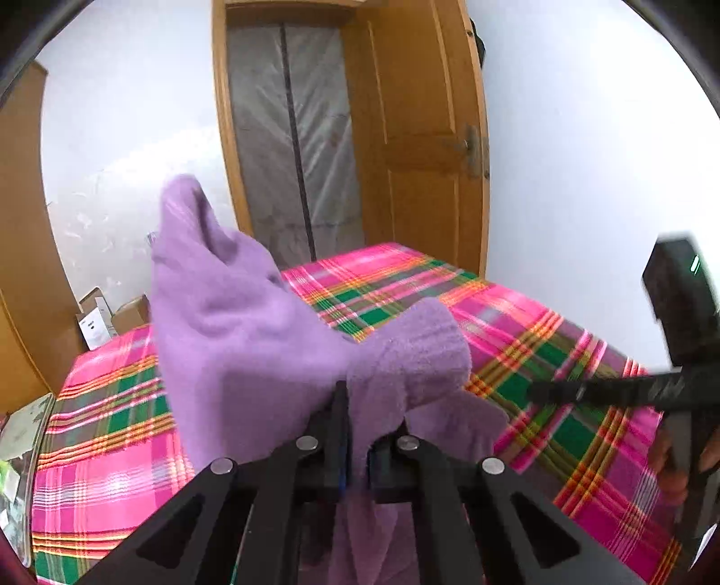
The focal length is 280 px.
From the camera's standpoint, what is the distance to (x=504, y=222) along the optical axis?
3.380 ft

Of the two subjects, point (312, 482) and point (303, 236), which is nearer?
point (312, 482)

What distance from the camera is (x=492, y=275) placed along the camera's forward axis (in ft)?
3.939

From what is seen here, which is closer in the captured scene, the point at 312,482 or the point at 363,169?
the point at 312,482

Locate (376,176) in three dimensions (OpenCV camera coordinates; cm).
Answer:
(10.9, -81.2, 148.4)

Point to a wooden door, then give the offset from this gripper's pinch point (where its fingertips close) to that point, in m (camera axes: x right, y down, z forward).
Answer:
(423,135), offset (0.283, -0.804, 0.854)

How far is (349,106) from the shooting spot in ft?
4.682

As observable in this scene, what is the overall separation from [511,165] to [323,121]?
1.164 meters

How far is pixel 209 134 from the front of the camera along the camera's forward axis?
0.912m

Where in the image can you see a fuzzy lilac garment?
(252, 333)

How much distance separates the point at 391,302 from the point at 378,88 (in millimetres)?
1373

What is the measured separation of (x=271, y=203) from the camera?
1.480 metres

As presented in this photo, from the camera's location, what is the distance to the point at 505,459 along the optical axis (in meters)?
0.171

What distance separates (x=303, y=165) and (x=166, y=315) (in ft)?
5.485

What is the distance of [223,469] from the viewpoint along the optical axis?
0.201ft

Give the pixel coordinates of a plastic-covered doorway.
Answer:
(293,144)

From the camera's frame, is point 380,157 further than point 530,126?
Yes

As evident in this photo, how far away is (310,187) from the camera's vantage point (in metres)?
1.571

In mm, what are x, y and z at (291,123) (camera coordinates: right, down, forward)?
(-392, -1128, 1315)

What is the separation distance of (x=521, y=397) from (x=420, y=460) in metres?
0.205
